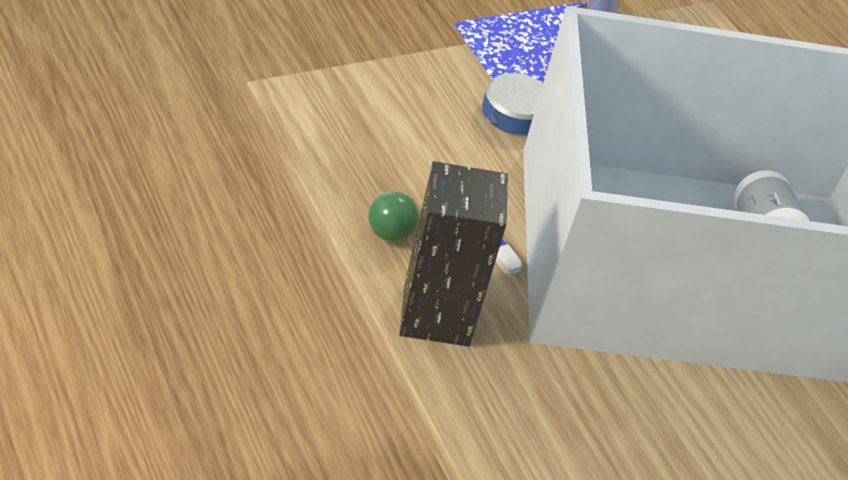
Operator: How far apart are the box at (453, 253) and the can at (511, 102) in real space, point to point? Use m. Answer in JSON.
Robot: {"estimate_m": 0.38}
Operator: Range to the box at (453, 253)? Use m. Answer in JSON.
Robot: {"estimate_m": 1.24}
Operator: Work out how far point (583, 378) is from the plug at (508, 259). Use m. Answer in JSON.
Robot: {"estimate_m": 0.16}
